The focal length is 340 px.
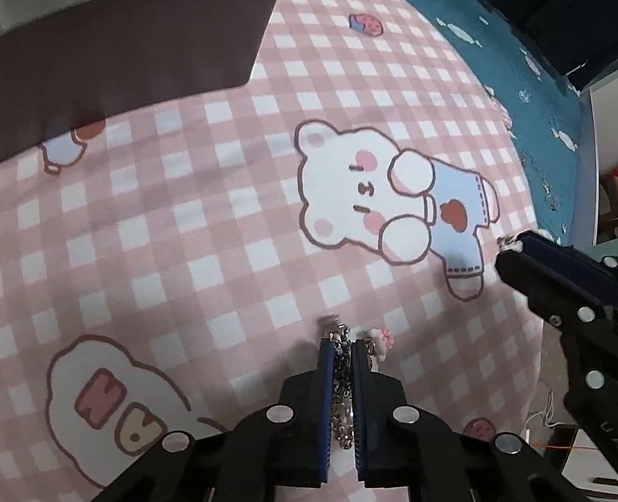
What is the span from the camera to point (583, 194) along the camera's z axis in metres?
0.694

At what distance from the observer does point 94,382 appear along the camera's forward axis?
0.100m

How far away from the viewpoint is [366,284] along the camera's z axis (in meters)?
0.147

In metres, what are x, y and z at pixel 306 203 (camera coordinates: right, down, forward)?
(-0.001, -0.021, 0.147)

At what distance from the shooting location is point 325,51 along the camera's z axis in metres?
0.176

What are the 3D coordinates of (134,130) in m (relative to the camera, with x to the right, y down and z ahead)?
(-0.079, -0.054, 0.128)

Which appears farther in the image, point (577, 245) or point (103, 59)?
point (577, 245)

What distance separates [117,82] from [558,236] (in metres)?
0.846

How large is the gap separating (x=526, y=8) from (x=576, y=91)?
1.544ft

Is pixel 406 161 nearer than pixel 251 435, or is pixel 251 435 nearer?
pixel 251 435

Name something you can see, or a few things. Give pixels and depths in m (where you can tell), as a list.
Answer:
- silver bead bracelet (342, 394)
- table (178, 178): 0.131 m
- pink checked tablecloth (211, 264): 0.127 m

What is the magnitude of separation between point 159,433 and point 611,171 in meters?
1.971

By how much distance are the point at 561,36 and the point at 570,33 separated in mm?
46

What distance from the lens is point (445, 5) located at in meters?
0.801

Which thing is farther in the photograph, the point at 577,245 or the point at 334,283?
the point at 577,245

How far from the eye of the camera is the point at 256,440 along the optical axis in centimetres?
6.8

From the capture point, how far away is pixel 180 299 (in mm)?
120

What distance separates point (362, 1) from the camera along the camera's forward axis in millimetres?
206
